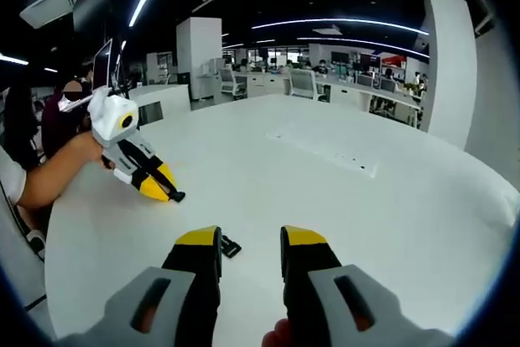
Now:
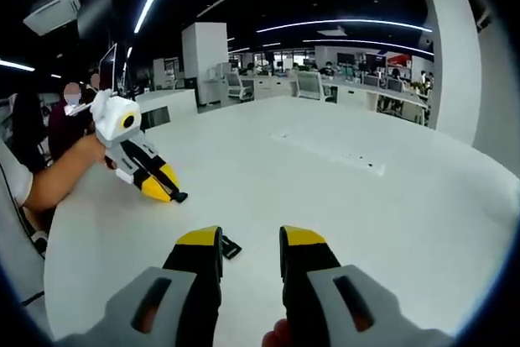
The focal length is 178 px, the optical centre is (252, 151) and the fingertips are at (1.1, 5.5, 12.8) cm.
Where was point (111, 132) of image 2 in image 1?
[110, 132]
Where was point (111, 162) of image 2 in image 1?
[109, 162]
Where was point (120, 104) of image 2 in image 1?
[118, 104]
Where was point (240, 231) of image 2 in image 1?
[238, 231]
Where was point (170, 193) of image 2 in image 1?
[168, 193]
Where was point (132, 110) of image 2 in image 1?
[130, 110]
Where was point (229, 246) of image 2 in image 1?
[229, 246]
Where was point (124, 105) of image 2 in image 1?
[122, 105]
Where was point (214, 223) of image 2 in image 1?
[213, 223]
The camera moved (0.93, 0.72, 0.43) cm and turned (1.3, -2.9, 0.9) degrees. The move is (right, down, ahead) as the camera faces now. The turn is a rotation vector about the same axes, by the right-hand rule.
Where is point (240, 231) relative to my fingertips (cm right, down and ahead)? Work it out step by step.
Match in image 1: (238, 231)
Lens distortion: small
With the camera's turn undone = (238, 231) rotated by (-1.3, 2.9, -0.9) degrees = (248, 236)
Shift in x = 248 - 240 = 8 px, too small to triangulate
Depth by eye ≈ 19.7 cm
Right of the camera ≈ -1.5 cm
Down from the camera ≈ 9.5 cm
Offset = (right, down, depth) - fingertips = (-1.5, 9.5, 19.7) - (1.1, 5.5, 12.8) = (-2.6, 4.0, 6.9) cm
Would closing now pinch that exact spot? no
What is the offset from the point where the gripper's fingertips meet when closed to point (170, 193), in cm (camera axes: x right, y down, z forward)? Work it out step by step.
Match in image 1: (168, 193)
Lens distortion: small
With the camera's turn undone = (168, 193) rotated by (-1.3, 2.9, -0.9) degrees = (179, 198)
Shift in x = 179 - 170 = 9 px, too small to triangulate
Depth by eye ≈ 25.2 cm
Right of the camera ≈ -12.8 cm
Down from the camera ≈ 6.6 cm
Offset = (right, down, depth) - fingertips = (-12.8, 6.6, 25.2) - (1.1, 5.5, 12.8) = (-13.9, 1.1, 12.4) cm
Would closing now pinch that exact spot? no
